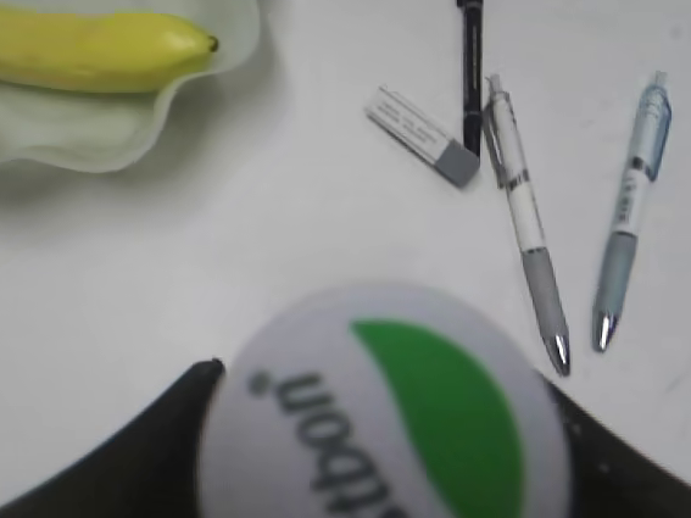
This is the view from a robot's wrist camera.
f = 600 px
<question>Estimate depth: the spot at <500, 20>.</question>
<answer>Approx. 31.8 cm</answer>
<question>Estimate depth: the spot at <160, 356>.</question>
<answer>Approx. 26.4 cm</answer>
<question>Estimate depth: the spot at <105, 24>.</question>
<answer>Approx. 26.0 cm</answer>
<question>Estimate depth: the spot at <518, 439>.</question>
<answer>Approx. 10.5 cm</answer>
